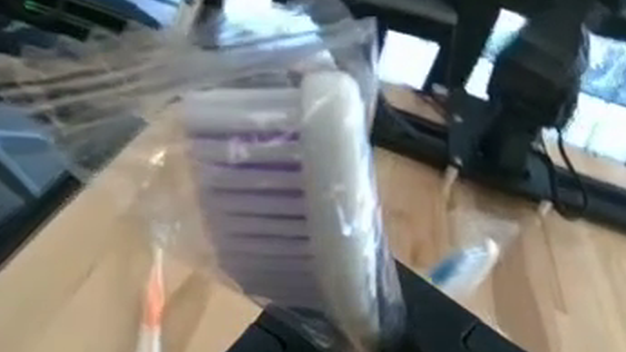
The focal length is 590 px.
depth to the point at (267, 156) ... 7 cm
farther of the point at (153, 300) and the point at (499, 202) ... the point at (499, 202)
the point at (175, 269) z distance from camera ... 42 cm
